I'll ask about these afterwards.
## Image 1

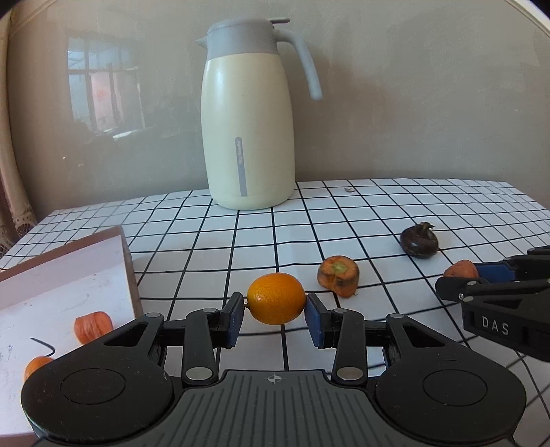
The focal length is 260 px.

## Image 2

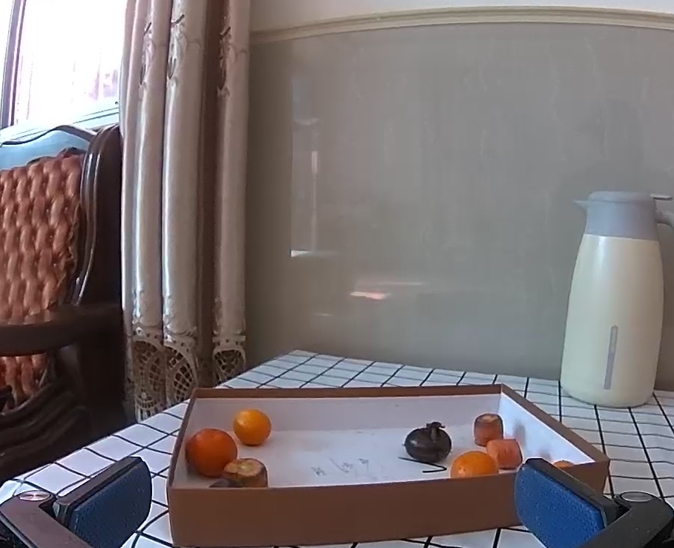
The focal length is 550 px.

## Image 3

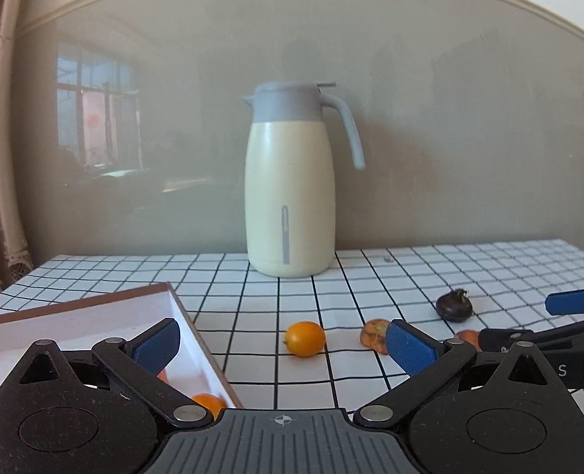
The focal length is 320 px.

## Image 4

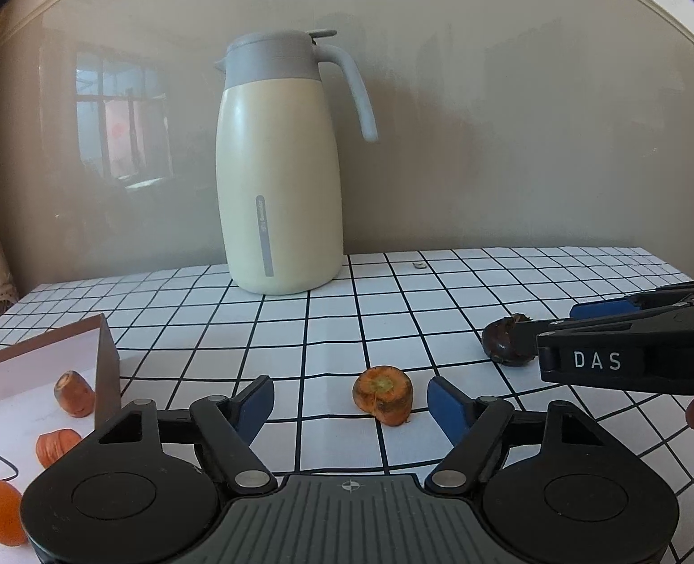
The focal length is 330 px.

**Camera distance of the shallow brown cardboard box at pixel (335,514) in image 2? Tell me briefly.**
34.7 cm.

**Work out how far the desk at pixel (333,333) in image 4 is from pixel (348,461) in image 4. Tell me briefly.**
It's about 12.9 cm.

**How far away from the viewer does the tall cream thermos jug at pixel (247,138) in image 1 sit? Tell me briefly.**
It's roughly 30.6 cm from the lens.

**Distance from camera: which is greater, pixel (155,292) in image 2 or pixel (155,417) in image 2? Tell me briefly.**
Pixel (155,292) in image 2 is further away.

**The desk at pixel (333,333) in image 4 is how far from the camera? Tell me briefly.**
Somewhere near 27.9 cm.

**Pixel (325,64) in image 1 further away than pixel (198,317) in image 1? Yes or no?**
Yes

